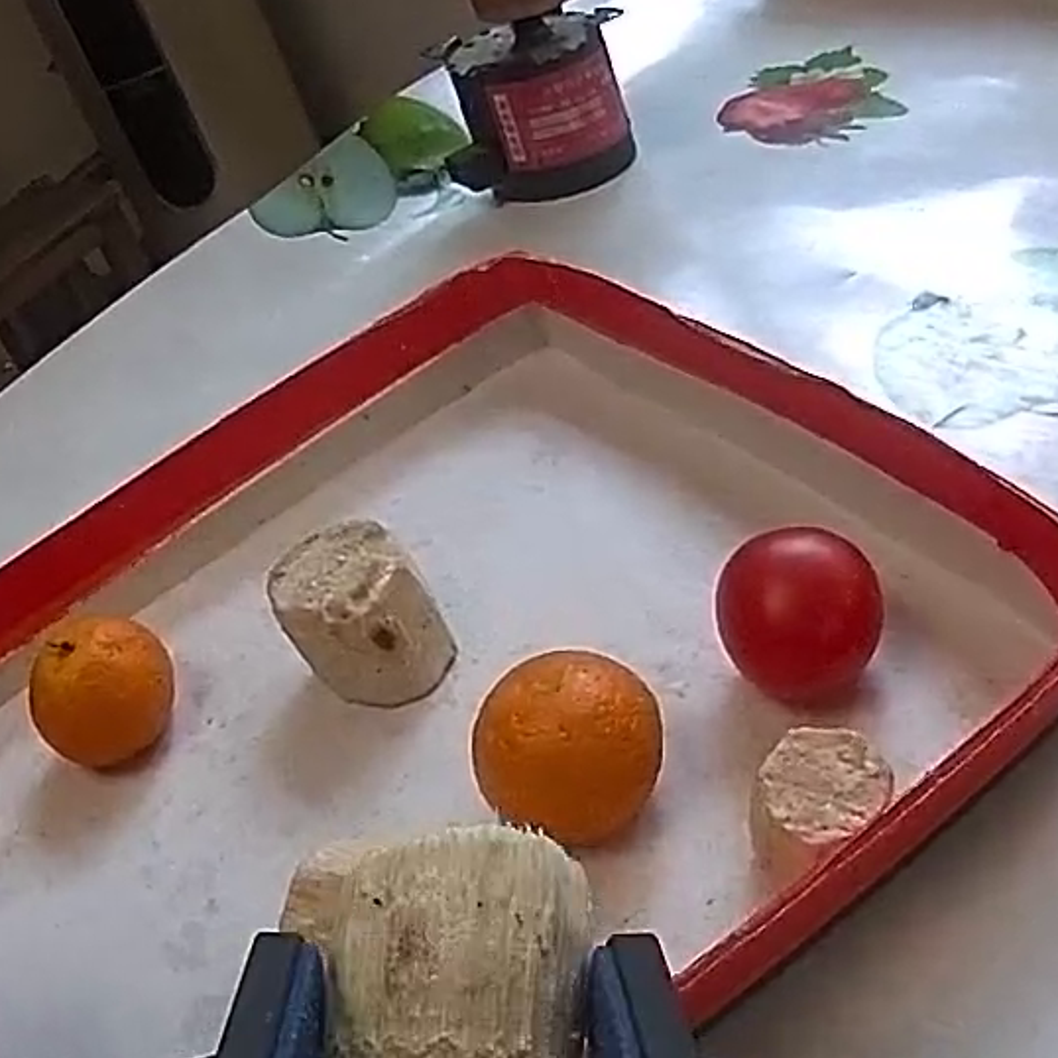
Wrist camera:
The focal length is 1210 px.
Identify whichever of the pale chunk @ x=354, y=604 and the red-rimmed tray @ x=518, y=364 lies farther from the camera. the red-rimmed tray
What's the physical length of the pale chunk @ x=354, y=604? 4.2 centimetres
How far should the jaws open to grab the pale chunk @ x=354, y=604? 3.0 centimetres
